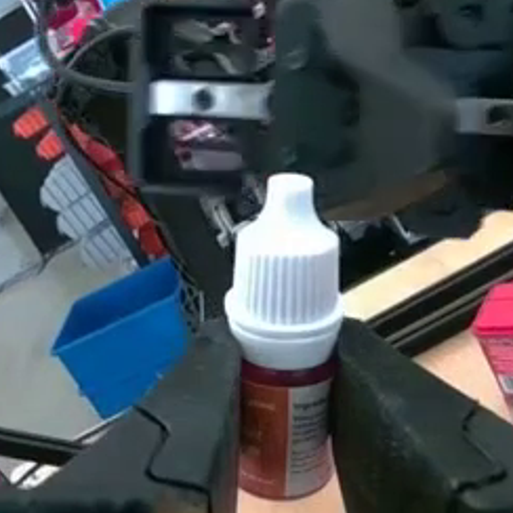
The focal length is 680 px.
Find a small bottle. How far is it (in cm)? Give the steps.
Pixel: (284, 310)
Opposite edges: (283, 175), (283, 497)
Size in pixels = 497 - 175 = 322 px
Physical size: about 5.0 cm
Distance from the camera = focal length * physical size / size in pixels = 680 * 5.0 / 322 = 10.6 cm
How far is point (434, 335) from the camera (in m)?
0.678
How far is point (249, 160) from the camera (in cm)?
20.4
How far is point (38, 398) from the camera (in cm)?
294.2
